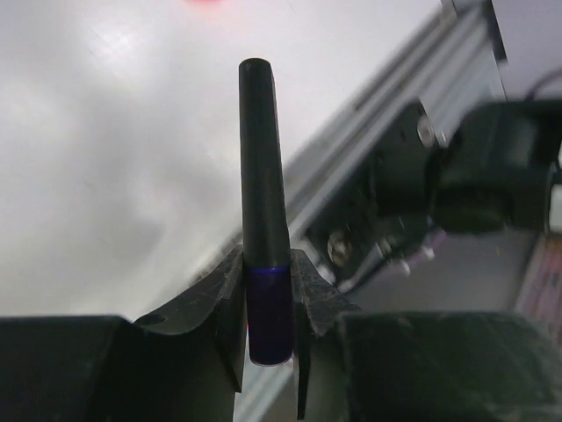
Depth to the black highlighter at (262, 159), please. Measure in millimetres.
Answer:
roughly 112 mm
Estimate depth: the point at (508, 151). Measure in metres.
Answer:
roughly 0.213 m
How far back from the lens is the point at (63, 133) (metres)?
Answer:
roughly 0.179 m
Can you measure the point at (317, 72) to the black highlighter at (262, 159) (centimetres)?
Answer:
roughly 20.1 cm
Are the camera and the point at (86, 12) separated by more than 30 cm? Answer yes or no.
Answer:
no
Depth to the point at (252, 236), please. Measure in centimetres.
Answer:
roughly 11.0 cm
